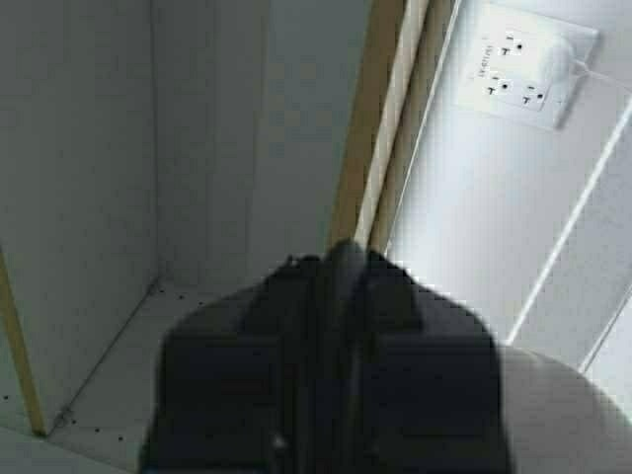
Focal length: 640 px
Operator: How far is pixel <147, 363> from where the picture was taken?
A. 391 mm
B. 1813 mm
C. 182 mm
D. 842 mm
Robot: D
